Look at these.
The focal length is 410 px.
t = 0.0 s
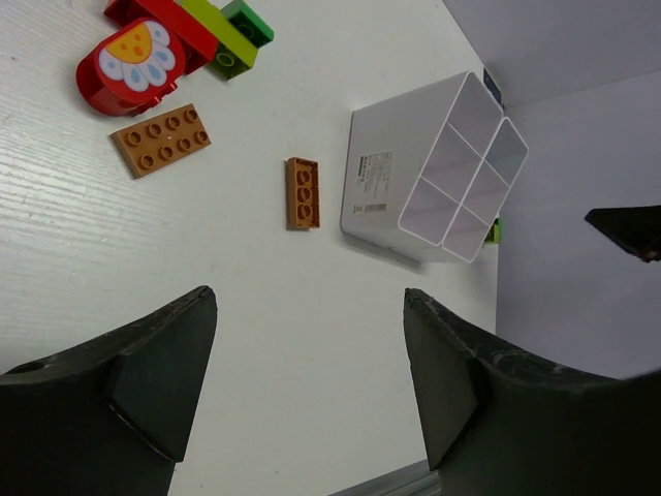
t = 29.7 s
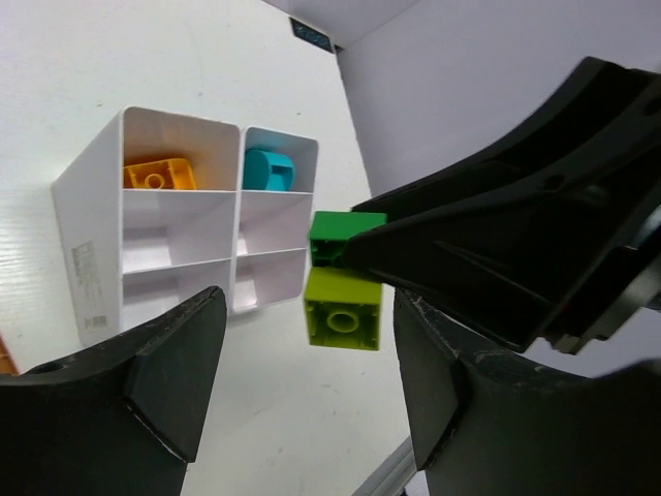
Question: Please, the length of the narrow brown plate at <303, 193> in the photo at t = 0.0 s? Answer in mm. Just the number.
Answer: 66

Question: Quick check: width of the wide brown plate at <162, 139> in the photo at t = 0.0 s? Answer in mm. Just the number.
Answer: 30

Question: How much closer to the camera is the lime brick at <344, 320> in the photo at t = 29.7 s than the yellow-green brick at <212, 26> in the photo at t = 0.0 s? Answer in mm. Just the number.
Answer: 104

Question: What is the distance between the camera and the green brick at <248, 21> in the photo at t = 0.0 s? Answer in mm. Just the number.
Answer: 293

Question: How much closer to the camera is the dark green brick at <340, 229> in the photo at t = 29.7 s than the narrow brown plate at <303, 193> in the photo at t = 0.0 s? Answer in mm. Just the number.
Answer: 204

